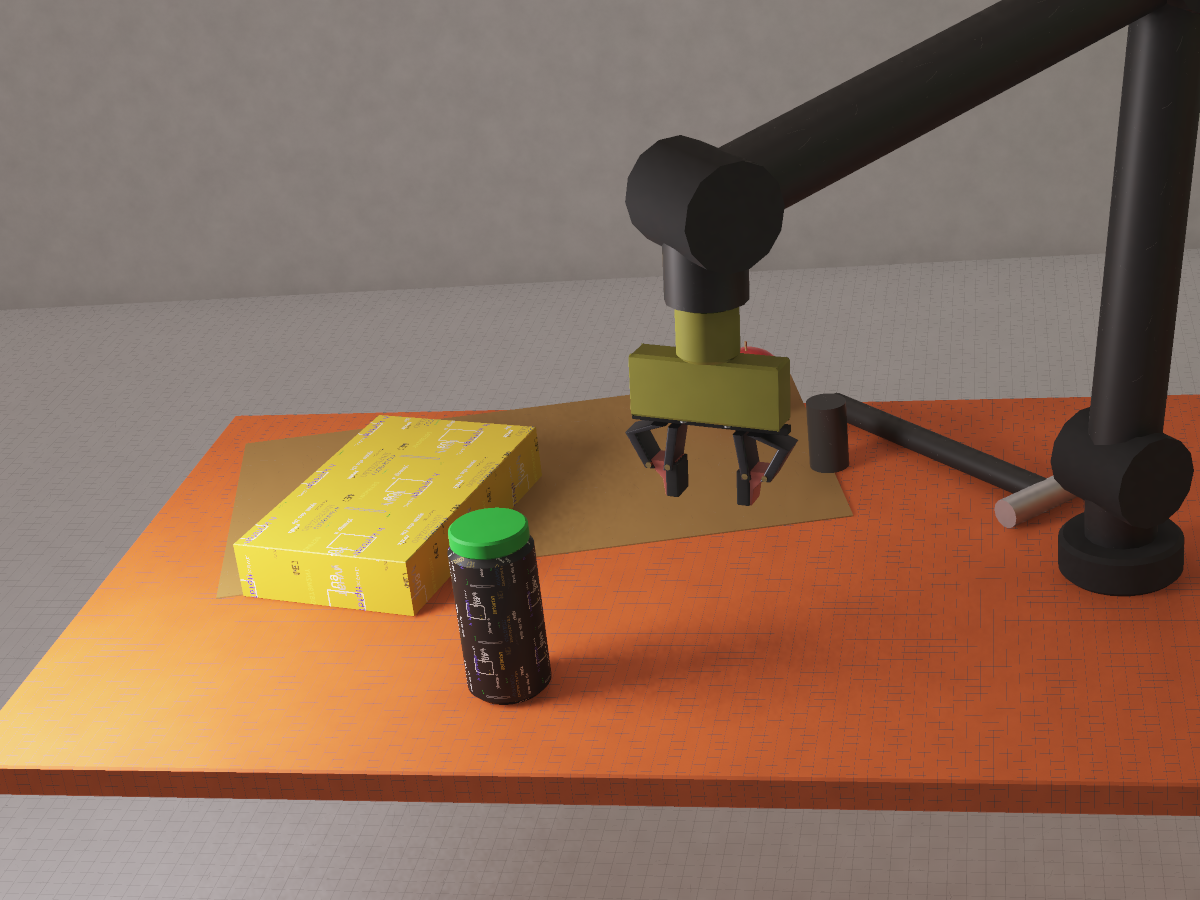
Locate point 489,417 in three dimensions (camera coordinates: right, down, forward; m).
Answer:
(-0.118, -0.035, 2.132)

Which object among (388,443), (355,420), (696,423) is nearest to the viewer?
(696,423)

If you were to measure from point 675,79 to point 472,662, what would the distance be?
2.758 metres

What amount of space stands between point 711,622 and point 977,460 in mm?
341

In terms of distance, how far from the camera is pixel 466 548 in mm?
1551

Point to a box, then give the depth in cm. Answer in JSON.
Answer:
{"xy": [385, 514], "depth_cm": 182.1}

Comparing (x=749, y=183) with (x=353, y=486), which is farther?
(x=353, y=486)

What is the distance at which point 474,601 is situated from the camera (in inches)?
61.70

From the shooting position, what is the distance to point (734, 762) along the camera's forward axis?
1.504 meters

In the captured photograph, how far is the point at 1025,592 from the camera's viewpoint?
168.7 cm

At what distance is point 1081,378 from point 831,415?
6.159 ft

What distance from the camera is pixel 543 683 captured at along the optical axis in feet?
5.292

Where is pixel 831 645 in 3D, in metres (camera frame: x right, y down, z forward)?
(0.190, 0.161, 1.642)

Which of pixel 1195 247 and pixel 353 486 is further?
pixel 1195 247

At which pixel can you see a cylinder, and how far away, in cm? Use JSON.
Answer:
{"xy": [827, 433], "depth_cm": 191.0}

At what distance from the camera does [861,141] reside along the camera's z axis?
4.591 feet

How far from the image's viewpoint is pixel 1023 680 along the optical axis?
1.565 meters

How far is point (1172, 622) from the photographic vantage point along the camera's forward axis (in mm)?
1620

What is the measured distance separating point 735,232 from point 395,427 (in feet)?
2.335
